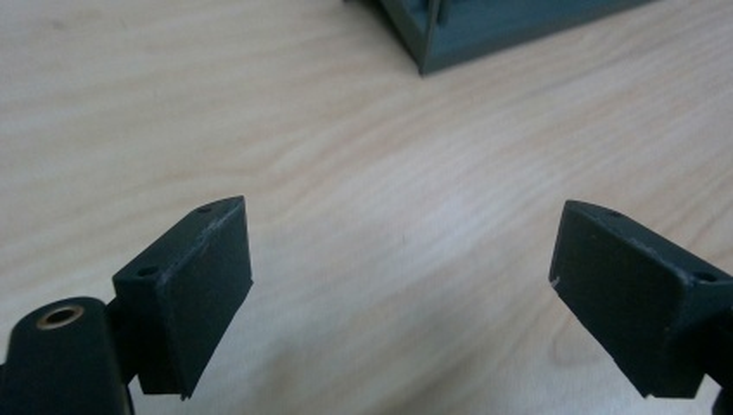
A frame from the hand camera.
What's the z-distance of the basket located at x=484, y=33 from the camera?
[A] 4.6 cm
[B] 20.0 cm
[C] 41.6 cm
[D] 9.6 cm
B
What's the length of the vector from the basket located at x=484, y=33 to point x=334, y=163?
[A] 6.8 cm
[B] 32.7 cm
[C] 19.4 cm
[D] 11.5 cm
D
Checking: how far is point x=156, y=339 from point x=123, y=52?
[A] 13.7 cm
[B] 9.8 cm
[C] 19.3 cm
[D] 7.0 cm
C
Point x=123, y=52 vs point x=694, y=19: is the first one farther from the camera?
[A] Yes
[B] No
B
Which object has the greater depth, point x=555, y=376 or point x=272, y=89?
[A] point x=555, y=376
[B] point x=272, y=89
B
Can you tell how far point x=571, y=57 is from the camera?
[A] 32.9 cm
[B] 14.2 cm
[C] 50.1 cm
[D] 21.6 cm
D
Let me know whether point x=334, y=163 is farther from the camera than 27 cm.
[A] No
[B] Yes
A
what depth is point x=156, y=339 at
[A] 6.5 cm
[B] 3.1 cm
A
